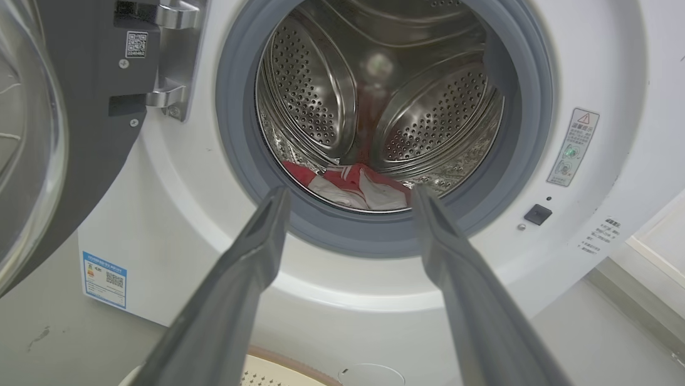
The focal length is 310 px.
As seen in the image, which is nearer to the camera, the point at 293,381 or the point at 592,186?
the point at 592,186

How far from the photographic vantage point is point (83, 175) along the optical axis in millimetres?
274

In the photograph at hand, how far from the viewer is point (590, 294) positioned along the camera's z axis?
134.3 cm

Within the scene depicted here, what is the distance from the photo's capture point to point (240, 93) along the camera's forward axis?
1.059 feet

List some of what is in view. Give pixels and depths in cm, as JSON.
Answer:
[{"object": "clothes", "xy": [359, 186], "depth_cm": 63.7}]

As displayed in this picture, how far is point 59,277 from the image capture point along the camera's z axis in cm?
54.8

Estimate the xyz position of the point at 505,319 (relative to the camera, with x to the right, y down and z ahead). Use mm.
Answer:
(32, 25, 61)

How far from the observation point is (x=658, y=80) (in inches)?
9.48

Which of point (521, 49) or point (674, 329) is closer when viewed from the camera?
point (521, 49)

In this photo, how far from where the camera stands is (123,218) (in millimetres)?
410

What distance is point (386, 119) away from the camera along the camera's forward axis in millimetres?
718

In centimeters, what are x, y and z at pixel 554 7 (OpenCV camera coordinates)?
(17.8, -15.5, 24.0)

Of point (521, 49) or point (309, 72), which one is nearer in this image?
point (521, 49)

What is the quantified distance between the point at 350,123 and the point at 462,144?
273 mm

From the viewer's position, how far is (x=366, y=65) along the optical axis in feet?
2.134

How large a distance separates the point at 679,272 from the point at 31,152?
222.9 centimetres

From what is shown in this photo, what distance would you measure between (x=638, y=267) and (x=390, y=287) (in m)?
1.844

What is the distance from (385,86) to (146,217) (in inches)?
20.15
